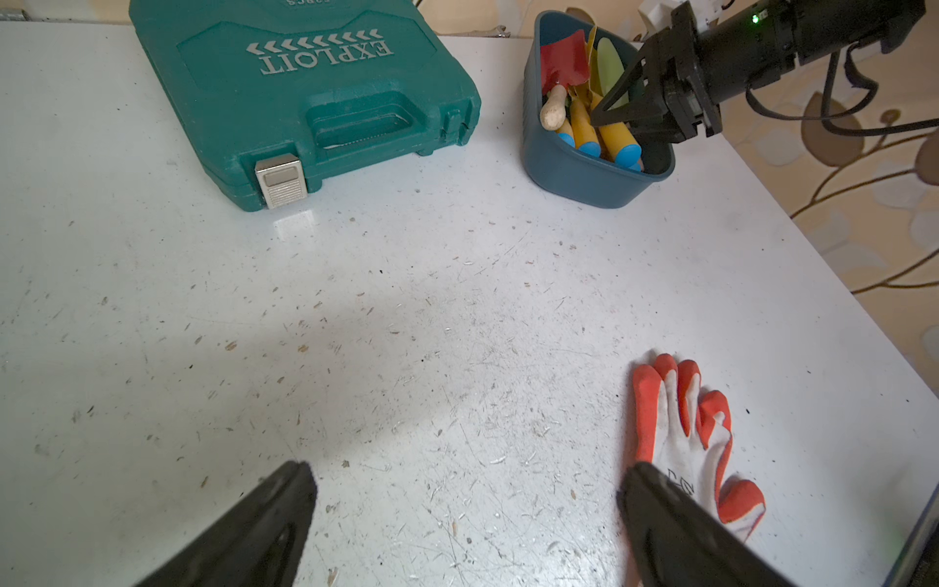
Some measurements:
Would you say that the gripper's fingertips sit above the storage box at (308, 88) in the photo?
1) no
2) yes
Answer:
1
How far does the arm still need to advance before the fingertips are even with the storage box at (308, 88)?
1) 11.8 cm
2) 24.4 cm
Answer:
2
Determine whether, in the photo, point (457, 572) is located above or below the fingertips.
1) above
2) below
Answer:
2
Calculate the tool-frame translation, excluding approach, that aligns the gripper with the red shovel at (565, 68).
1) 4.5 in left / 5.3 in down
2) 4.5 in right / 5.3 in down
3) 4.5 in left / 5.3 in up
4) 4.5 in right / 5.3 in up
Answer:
4
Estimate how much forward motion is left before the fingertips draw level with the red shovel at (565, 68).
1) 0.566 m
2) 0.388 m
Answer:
2
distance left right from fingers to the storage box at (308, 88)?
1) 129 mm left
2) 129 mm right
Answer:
1
